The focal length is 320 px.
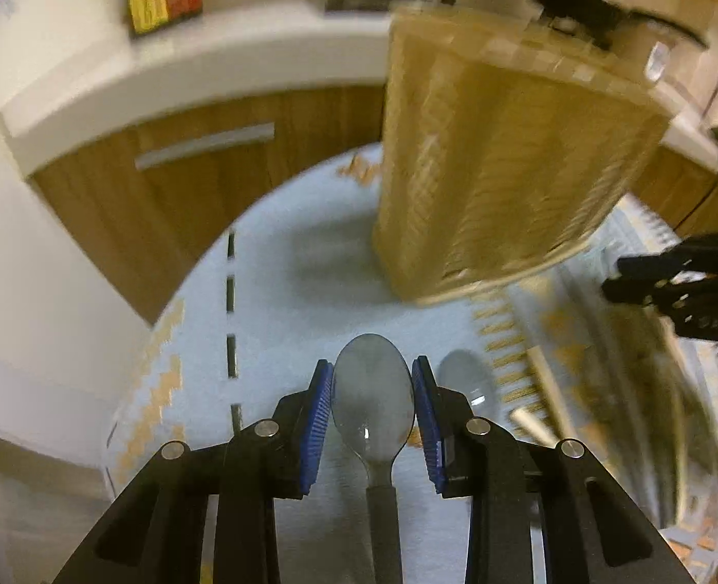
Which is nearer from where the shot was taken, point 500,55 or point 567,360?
point 500,55

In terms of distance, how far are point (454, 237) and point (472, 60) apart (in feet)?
0.267

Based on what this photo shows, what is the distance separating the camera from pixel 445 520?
122 millimetres

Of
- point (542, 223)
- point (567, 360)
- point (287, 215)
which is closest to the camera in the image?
point (542, 223)

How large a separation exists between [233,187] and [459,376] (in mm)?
276

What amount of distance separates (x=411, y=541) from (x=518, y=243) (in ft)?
0.541

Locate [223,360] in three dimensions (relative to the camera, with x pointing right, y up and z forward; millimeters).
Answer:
(-77, -38, 164)

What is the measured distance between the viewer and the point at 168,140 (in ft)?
0.740

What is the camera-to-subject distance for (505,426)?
0.481ft

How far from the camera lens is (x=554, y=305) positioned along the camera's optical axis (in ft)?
0.608

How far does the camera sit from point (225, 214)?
326mm

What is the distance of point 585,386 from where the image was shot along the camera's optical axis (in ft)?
0.510

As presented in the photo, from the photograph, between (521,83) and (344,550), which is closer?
(521,83)

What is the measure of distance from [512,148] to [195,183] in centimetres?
29.5

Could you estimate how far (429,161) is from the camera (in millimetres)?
110

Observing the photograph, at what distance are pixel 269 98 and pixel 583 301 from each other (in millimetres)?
294

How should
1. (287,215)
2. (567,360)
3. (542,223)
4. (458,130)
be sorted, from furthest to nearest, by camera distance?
(287,215) > (567,360) > (542,223) > (458,130)

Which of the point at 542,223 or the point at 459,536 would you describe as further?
the point at 542,223

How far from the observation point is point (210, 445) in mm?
139

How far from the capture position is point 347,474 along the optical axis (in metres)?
0.136

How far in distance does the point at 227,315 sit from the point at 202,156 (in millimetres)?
175

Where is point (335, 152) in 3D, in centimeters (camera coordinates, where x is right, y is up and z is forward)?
(-2.4, 13.7, 28.9)

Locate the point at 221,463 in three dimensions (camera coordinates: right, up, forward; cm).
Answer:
(-3.6, -4.4, 6.8)
